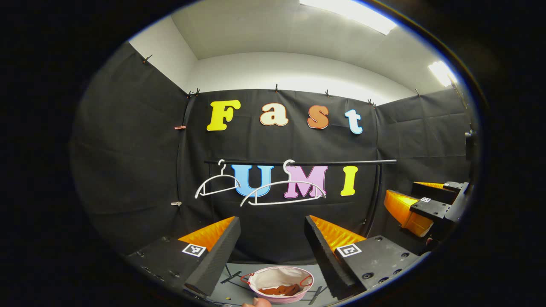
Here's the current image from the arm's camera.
Could you work out the distance between the spot at pixel 212,120 and the spot at pixel 303,110?
A) 168.0 centimetres
B) 78.5 centimetres
B) 78.5 centimetres
I'd like the distance from the camera to the spot at pixel 295,81.
A) 92.1 centimetres
B) 139.8 centimetres
B) 139.8 centimetres
Report the depth value at the spot at pixel 212,120.
A) 105.7 centimetres
B) 184.7 centimetres
A) 105.7 centimetres
Give me the depth of the spot at pixel 316,91.
A) 224.5 centimetres
B) 62.5 centimetres
C) 118.5 centimetres
C) 118.5 centimetres
closer one? the spot at pixel 264,56 / the spot at pixel 303,110
A) the spot at pixel 303,110
B) the spot at pixel 264,56
A) the spot at pixel 303,110
Which is nearer to us in this shot, the spot at pixel 254,240 or the spot at pixel 194,69?
A) the spot at pixel 194,69
B) the spot at pixel 254,240
B) the spot at pixel 254,240
Compute the norm of the vector from the spot at pixel 316,91 to the spot at pixel 295,81.
A) 39.9 centimetres
B) 18.7 centimetres
A) 39.9 centimetres
